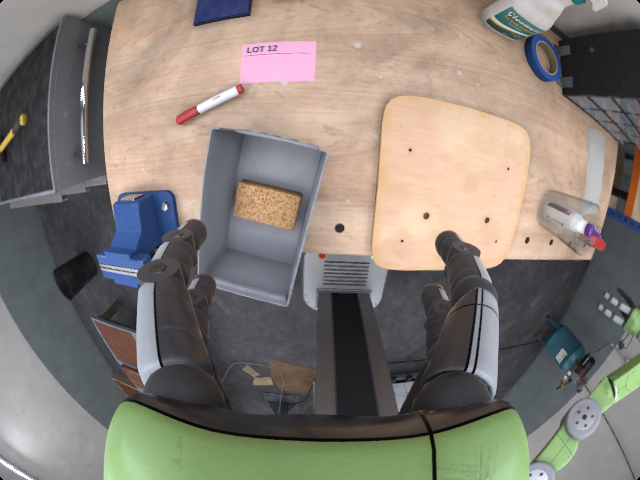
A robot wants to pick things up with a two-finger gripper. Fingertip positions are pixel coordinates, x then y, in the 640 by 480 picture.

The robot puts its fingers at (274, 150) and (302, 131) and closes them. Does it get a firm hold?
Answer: Yes

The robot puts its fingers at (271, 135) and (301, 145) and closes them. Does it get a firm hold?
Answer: No

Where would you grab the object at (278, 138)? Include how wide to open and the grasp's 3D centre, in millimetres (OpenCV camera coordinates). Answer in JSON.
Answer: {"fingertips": [[269, 120], [285, 155]], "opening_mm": 61, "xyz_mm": [-64, -155, 336]}

